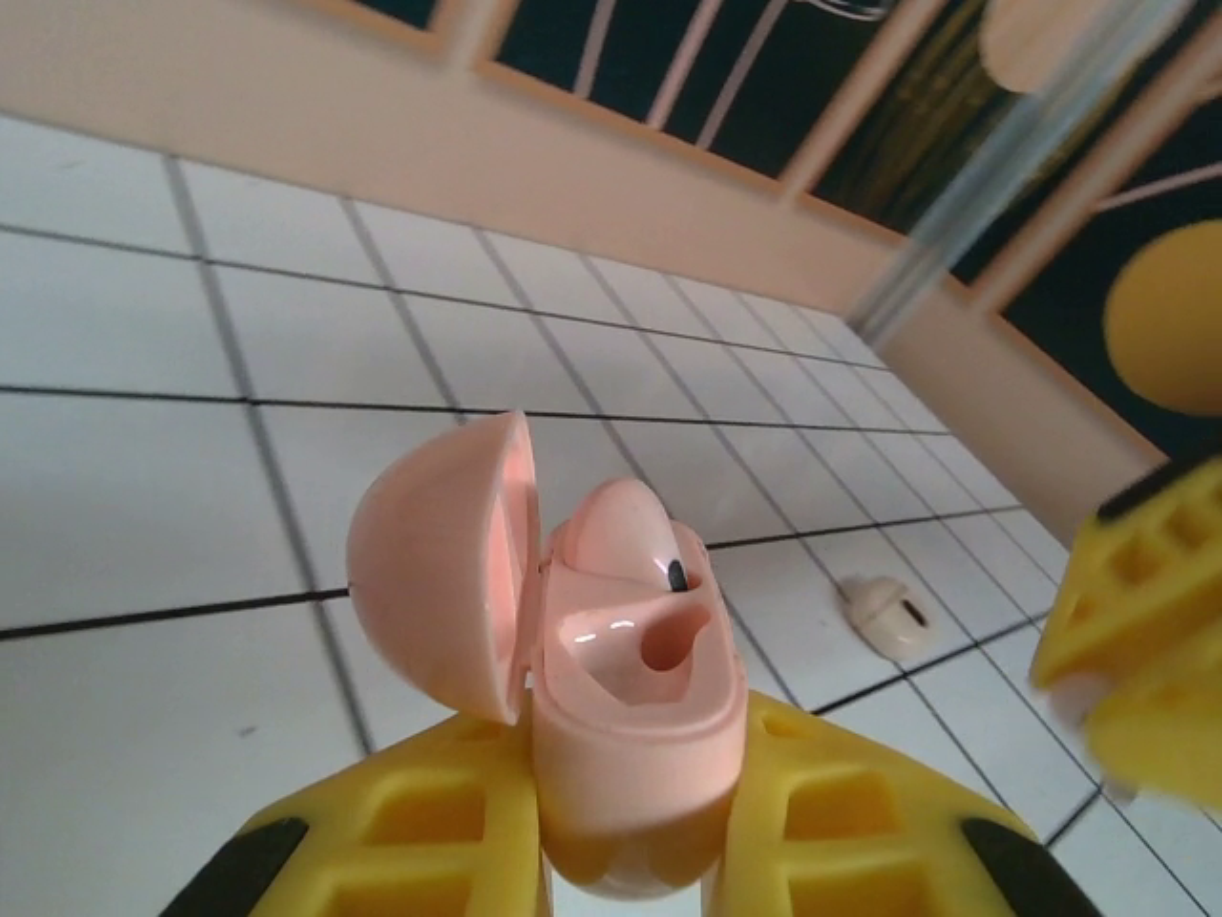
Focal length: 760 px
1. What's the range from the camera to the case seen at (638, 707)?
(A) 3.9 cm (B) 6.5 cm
(B)
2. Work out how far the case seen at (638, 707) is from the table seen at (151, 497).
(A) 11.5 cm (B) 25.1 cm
(B)
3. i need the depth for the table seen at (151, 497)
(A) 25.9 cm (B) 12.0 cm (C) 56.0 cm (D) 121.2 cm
(A)
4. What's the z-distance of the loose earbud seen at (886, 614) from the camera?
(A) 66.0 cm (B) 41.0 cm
(B)
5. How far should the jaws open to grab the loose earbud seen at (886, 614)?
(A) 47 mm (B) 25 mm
(A)
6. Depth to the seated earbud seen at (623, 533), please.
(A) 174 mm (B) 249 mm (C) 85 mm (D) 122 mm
(C)
